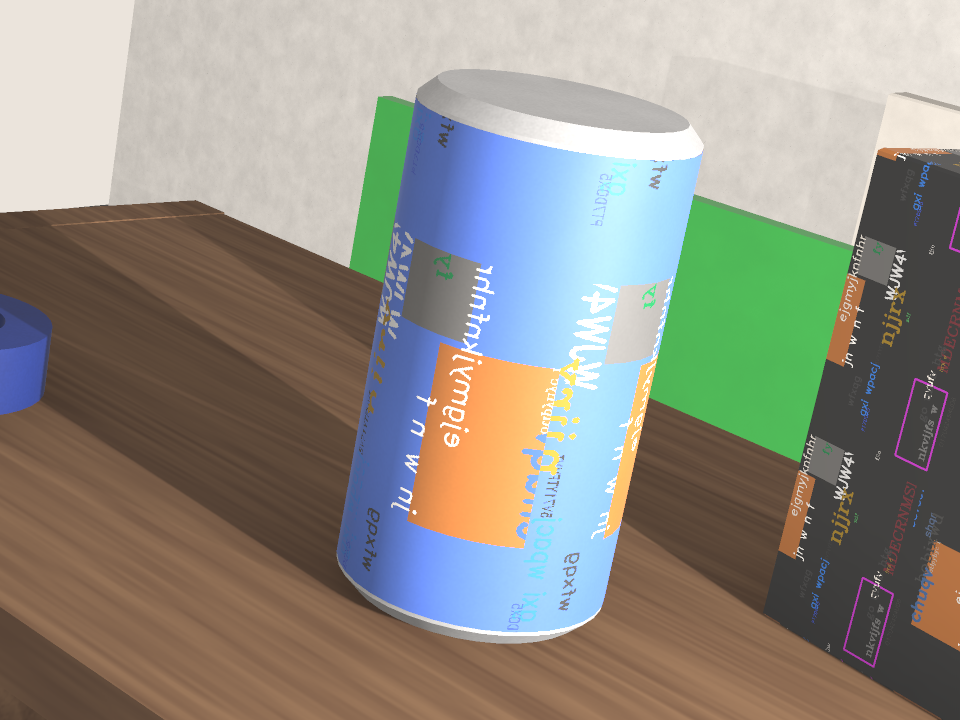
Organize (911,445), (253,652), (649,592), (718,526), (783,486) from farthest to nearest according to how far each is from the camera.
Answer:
(783,486)
(718,526)
(649,592)
(911,445)
(253,652)

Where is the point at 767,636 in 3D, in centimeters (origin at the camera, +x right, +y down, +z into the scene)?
(7.1, 6.8, 47.8)

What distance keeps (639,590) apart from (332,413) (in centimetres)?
12.6

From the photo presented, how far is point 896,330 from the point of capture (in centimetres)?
45.3

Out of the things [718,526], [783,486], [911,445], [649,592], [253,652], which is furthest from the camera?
[783,486]

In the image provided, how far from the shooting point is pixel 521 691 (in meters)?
0.426

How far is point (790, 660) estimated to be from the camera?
0.467 meters

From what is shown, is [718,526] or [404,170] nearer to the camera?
[404,170]

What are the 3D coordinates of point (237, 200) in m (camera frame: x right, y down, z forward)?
(-0.676, -0.445, 5.393)

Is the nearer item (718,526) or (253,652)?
(253,652)

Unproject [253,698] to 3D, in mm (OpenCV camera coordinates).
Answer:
(-47, 70, 400)

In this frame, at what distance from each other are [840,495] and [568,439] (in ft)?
0.261

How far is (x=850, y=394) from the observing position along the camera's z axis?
1.522 ft

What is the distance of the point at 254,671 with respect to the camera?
41.2 centimetres

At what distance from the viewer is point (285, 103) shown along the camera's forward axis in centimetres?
520.6

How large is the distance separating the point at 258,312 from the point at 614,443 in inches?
9.65

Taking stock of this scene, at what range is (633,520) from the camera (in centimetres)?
53.6

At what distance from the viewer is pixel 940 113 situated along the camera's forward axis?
3050 millimetres

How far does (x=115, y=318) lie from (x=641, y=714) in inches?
10.44

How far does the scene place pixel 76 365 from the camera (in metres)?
0.573

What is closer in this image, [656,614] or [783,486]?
[656,614]

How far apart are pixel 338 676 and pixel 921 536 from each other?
140 millimetres

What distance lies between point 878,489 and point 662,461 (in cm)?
13.4
